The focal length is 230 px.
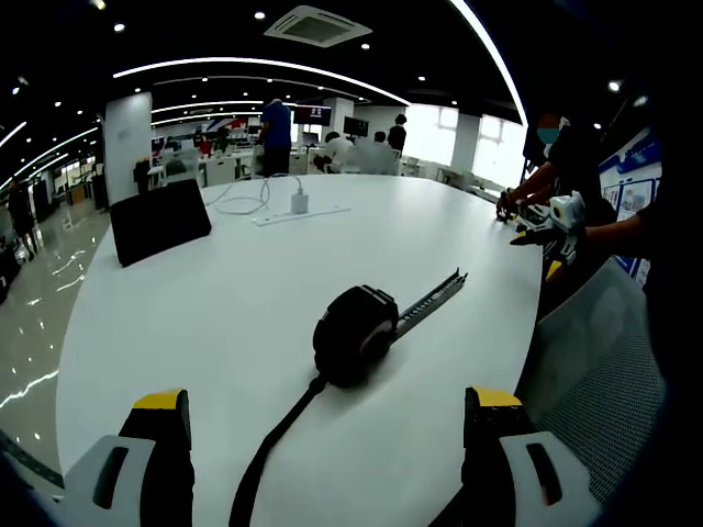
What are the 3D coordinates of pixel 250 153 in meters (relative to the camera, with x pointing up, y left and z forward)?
(1.888, 1.334, 3.019)

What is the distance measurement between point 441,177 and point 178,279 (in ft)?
18.22

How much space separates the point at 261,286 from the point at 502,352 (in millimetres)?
357

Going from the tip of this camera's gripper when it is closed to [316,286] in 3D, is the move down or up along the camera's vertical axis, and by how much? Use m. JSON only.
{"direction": "up", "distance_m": 0.046}

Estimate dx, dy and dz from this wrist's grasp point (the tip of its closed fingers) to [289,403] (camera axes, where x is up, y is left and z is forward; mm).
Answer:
(-56, 48, 72)

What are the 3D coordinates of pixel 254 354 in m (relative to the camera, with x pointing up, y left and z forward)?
(-0.082, 0.090, 0.229)

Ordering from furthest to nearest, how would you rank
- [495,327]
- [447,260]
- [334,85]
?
[334,85] > [447,260] > [495,327]

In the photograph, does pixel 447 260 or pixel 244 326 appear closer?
pixel 244 326

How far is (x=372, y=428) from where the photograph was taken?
0.570ft

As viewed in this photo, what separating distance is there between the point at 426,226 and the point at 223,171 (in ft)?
10.42

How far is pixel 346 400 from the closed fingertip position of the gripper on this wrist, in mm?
99

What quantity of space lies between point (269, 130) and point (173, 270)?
3.00 m

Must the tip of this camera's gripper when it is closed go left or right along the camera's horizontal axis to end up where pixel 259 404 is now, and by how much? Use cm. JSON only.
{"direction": "left", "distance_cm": 7.6}

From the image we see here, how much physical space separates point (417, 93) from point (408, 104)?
531 millimetres

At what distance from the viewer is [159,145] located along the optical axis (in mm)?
3619

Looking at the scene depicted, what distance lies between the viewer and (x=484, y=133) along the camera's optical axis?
3.80 metres

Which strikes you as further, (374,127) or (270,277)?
(374,127)

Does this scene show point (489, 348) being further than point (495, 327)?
No

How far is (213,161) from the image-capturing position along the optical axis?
2.62 metres

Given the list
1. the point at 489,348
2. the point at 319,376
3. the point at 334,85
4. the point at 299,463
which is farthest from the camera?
the point at 334,85

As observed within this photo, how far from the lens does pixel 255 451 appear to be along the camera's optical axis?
0.14 meters

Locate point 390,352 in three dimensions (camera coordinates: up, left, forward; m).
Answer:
(-0.085, -0.058, 0.250)

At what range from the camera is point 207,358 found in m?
0.21

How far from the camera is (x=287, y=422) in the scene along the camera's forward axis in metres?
0.17

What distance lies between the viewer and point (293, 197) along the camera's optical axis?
580 millimetres

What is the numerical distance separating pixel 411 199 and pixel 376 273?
2.217ft

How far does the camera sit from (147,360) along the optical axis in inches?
7.37
